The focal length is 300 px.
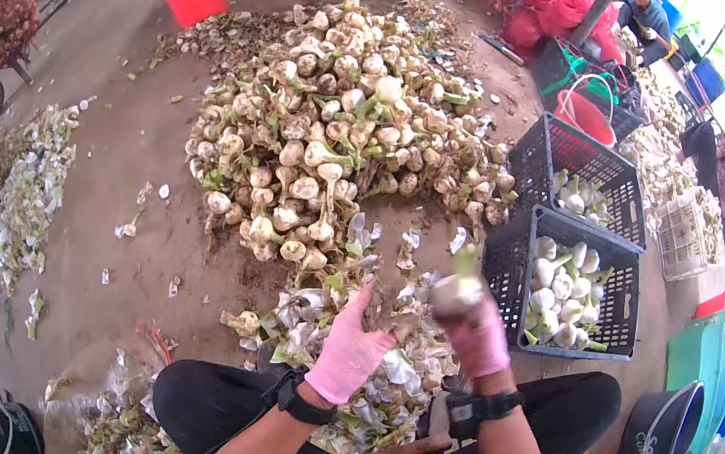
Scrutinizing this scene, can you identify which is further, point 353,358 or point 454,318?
point 454,318

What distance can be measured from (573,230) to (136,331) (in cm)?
110.7

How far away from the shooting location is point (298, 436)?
0.249 meters

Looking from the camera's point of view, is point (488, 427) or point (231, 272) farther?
point (231, 272)

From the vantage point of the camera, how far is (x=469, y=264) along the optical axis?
2.424 ft

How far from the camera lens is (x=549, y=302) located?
0.580 meters

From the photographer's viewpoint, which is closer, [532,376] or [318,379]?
[318,379]

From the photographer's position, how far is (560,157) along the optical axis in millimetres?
759

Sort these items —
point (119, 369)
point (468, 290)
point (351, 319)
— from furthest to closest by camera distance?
point (119, 369)
point (468, 290)
point (351, 319)

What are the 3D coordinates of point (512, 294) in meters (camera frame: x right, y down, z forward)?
(0.320, 0.142, 0.573)

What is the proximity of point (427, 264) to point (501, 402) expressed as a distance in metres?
0.448

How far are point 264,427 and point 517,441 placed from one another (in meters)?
0.315

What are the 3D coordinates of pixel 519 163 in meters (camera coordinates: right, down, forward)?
(0.469, -0.186, 0.800)

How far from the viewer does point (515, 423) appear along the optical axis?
29.7cm

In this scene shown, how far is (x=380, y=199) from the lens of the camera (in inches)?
31.02

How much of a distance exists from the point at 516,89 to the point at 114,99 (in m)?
1.616

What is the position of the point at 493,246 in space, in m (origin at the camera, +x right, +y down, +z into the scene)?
(0.338, 0.050, 0.729)

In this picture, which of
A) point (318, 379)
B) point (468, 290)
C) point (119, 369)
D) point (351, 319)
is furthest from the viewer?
point (119, 369)

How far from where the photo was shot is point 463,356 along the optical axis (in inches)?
14.27

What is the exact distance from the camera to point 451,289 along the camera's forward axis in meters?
0.364

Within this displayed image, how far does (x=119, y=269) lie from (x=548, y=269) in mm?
1111

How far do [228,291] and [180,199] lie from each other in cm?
29.9

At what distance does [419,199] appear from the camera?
78.6 centimetres
